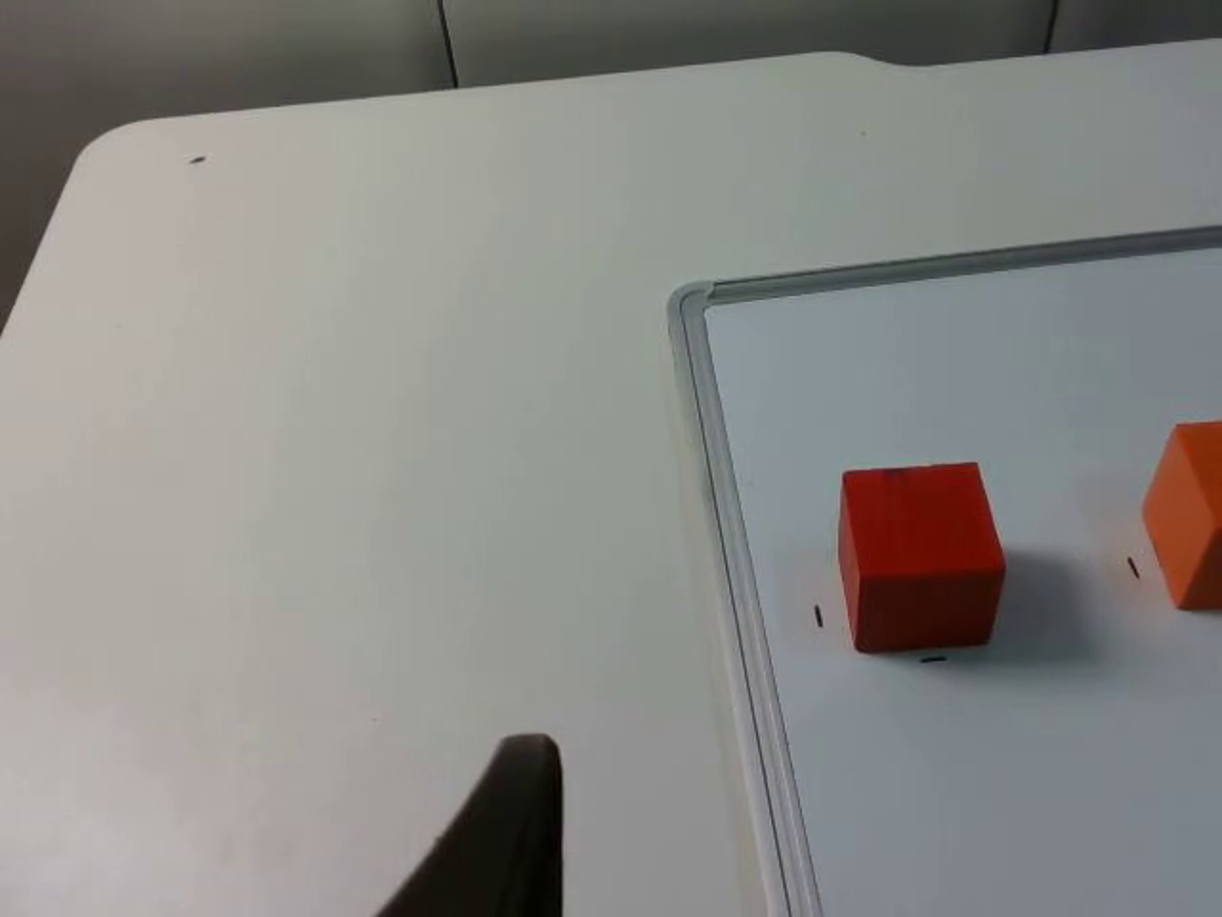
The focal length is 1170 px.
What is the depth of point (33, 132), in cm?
81.8
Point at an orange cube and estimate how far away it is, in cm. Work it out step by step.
Position in the image: (1188, 514)
Edges: (1181, 423), (1181, 608)
Size in pixels = 608 - 423 = 185 px
Actual size ≈ 7.0 cm
Distance = focal length * actual size / size in pixels = 1170 * 7.0 / 185 = 44.3 cm
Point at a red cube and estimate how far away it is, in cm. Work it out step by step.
Position in the image: (921, 553)
Edges: (916, 467), (927, 649)
Size in pixels = sqrt((927 - 916)^2 + (649 - 467)^2) = 182 px
Actual size ≈ 6.9 cm
Distance = focal length * actual size / size in pixels = 1170 * 6.9 / 182 = 44.4 cm
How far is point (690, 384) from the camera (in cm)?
55.5
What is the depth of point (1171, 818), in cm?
39.7
